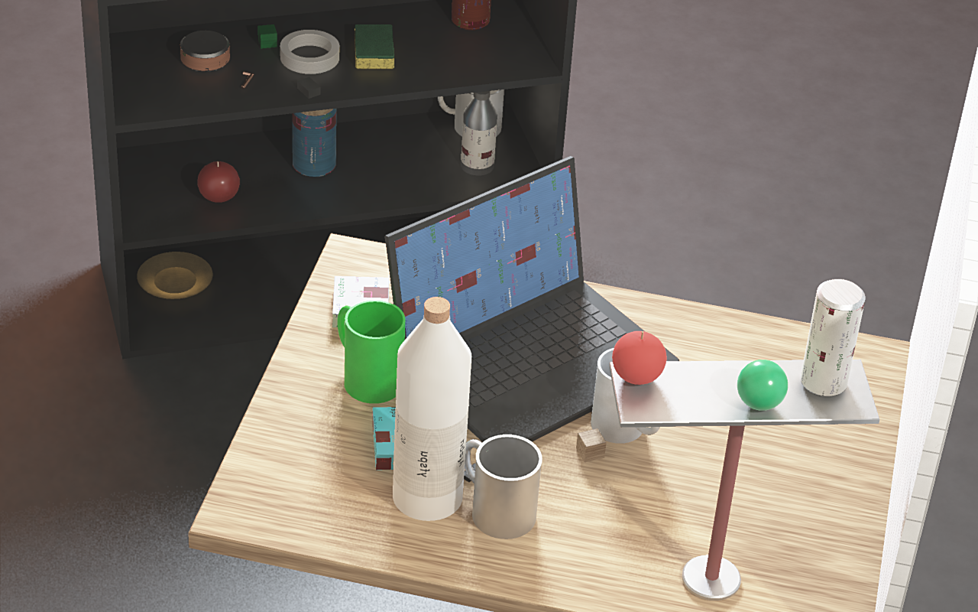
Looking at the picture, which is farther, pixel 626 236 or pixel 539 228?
pixel 626 236

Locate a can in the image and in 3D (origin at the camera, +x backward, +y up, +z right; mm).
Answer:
(832,337), at (-2430, -35, 378)

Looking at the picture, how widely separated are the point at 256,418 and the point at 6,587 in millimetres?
901

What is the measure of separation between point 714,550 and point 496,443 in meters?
0.298

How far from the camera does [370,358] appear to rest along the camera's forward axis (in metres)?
2.850

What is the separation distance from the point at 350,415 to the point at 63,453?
108.7cm

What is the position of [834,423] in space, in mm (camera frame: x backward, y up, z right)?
(-2465, -131, 386)

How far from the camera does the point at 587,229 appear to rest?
14.361 feet

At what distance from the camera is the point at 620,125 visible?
4660mm

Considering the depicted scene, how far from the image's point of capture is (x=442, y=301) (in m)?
2.582

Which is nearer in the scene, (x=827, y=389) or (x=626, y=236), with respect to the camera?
(x=827, y=389)

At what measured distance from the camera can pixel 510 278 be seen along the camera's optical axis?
301.2 centimetres

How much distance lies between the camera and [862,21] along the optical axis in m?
5.029

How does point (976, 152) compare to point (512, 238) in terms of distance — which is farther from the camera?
point (512, 238)

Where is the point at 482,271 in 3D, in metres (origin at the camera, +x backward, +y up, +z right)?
(-2.976, 0.046, -0.009)

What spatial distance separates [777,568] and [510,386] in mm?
443

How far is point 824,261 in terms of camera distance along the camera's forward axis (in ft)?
14.234

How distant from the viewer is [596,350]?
2988 mm
